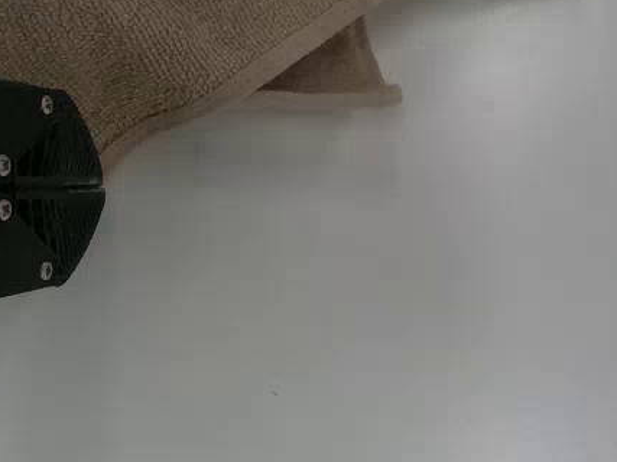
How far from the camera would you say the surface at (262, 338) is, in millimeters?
Roughly 210 mm

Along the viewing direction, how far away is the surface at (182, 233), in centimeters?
Roughly 21.0 cm

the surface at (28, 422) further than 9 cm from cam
Yep

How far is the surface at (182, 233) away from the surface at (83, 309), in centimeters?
Roughly 4.3 cm

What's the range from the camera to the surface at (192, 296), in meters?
Roughly 0.206 m

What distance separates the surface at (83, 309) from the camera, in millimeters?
Roughly 194 mm

